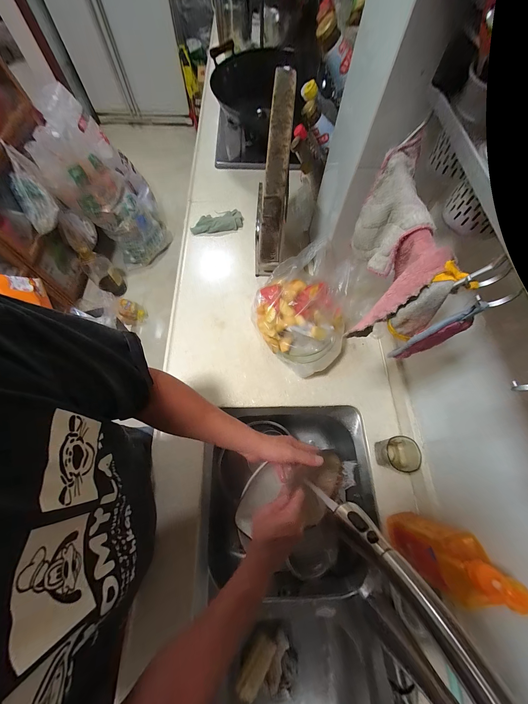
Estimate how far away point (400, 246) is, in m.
0.353
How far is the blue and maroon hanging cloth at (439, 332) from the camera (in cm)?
32.1
